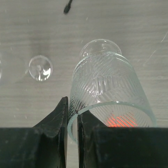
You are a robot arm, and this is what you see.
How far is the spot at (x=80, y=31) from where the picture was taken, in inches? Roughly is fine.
15 inches
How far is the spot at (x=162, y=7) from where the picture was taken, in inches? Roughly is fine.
14 inches
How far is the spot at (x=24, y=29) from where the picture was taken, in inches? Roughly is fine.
15 inches
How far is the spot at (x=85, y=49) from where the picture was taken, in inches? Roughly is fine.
15 inches
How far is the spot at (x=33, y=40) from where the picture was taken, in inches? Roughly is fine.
16 inches
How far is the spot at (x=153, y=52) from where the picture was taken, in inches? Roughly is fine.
15 inches
